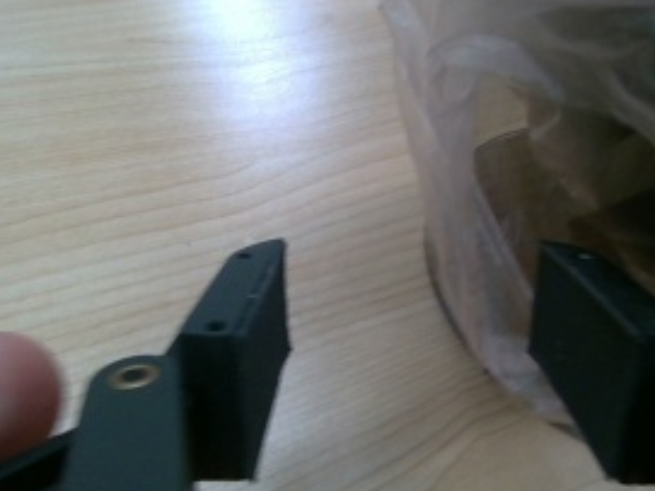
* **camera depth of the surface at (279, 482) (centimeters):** 13.3
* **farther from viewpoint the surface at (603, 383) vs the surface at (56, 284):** surface at (56, 284)
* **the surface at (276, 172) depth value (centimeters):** 19.9
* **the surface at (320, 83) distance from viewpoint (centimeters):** 23.4
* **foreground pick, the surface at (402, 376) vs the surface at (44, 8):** surface at (402, 376)
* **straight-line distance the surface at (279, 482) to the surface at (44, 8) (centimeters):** 24.6
